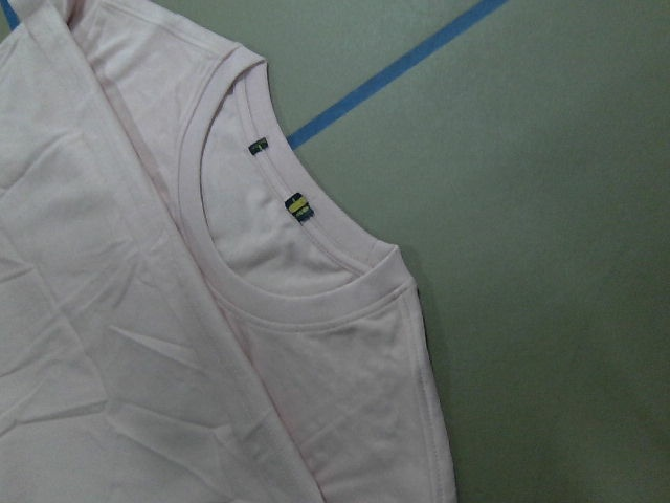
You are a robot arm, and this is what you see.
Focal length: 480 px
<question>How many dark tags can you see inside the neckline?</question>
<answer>There are two dark tags inside the neckline.</answer>
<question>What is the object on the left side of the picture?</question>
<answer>It is a pale pink shirt with a round neckline.</answer>
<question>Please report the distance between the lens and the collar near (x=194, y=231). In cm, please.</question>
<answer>29.9cm</answer>
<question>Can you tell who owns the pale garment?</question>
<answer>No, I can't tell who owns it.</answer>
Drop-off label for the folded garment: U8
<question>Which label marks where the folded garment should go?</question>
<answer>Label U8.</answer>
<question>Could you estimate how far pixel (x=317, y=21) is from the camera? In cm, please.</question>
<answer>30.1cm</answer>
